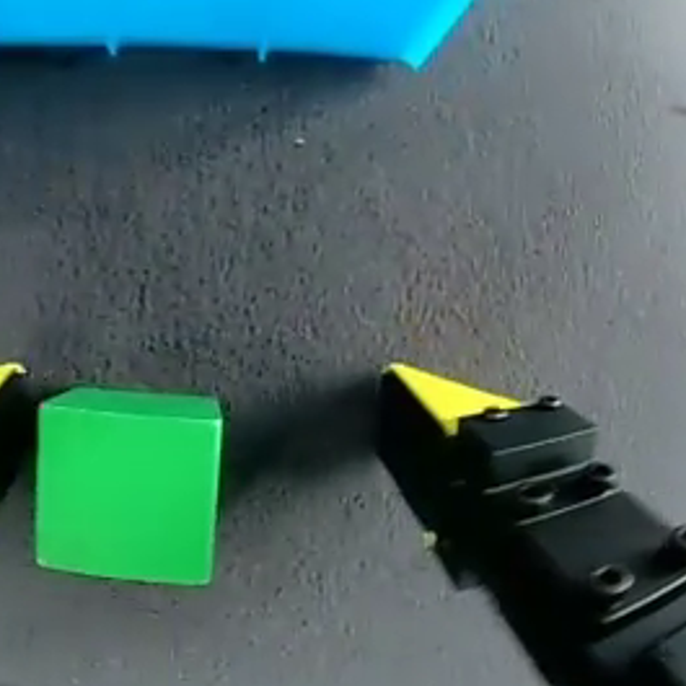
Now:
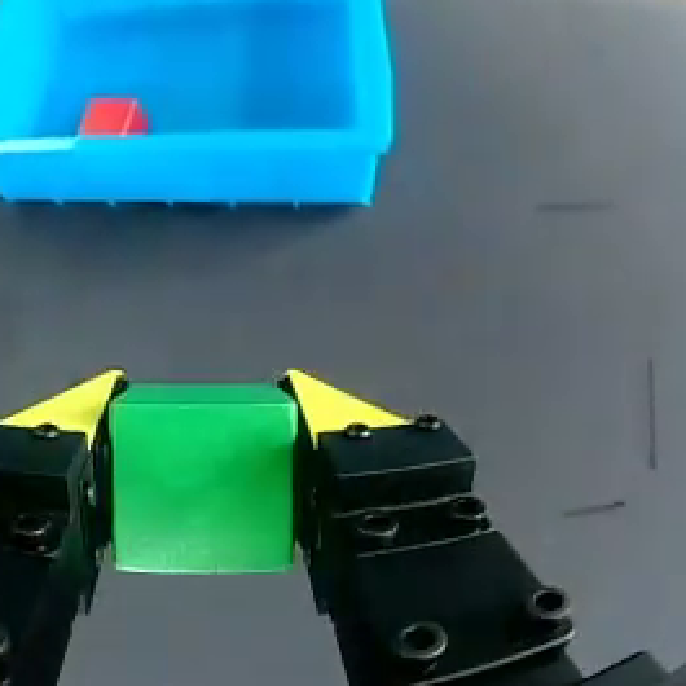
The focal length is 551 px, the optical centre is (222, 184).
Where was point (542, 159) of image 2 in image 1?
[667, 31]
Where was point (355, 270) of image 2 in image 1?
[402, 205]
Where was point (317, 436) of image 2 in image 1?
on the gripper
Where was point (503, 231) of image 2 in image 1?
[639, 144]
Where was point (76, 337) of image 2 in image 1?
out of view
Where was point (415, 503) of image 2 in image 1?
on the gripper
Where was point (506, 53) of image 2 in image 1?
out of view
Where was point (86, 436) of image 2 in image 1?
on the gripper
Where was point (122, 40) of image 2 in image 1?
out of view
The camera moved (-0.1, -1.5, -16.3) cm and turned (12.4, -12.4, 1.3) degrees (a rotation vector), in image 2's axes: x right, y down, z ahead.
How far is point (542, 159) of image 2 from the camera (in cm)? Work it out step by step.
Same point in image 1: (667, 31)
Lens distortion: too large to triangulate
Estimated depth ~ 27.3 cm
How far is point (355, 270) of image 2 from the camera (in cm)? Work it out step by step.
Same point in image 1: (402, 205)
Lens distortion: too large to triangulate
Estimated depth ~ 26.8 cm
